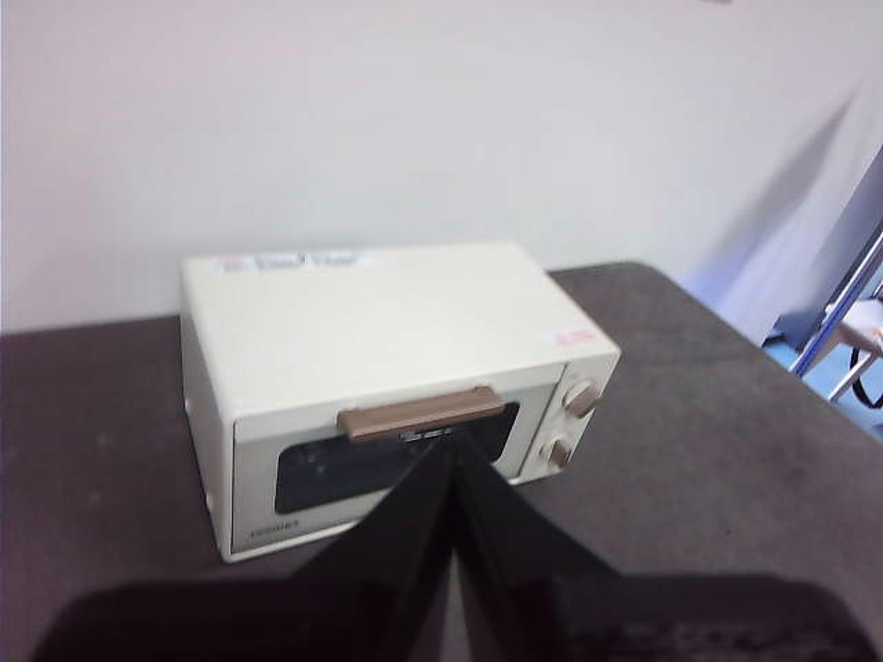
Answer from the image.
forward distance from the fingertips along the gripper's axis to the oven @ x=395, y=379: 13.3 inches
the oven @ x=395, y=379 side relative to gripper (left/right): left
